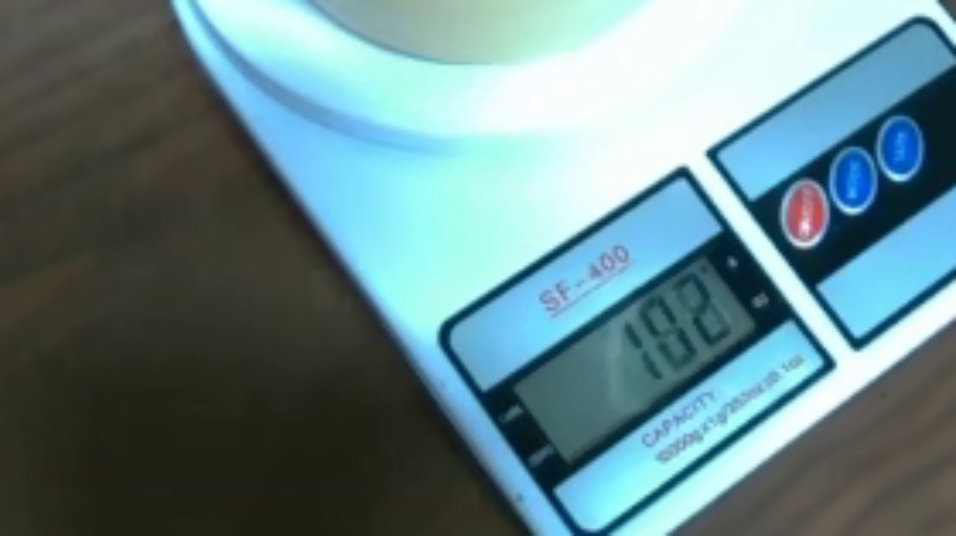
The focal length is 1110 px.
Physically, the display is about 5.0 cm in length.
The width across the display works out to 2.0 cm.
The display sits 23.9 cm from the camera.
